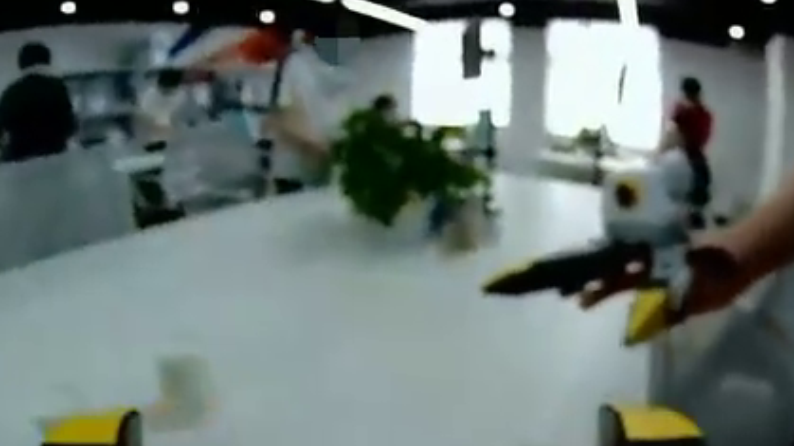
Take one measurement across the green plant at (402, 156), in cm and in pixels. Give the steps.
Real span: about 27.8 cm
Edges: (339, 180), (455, 138)
Span in the image = sqrt((455 - 339)^2 + (180 - 138)^2) = 123 px
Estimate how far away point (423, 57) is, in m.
5.41
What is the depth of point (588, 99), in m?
4.25
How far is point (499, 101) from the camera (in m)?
4.95
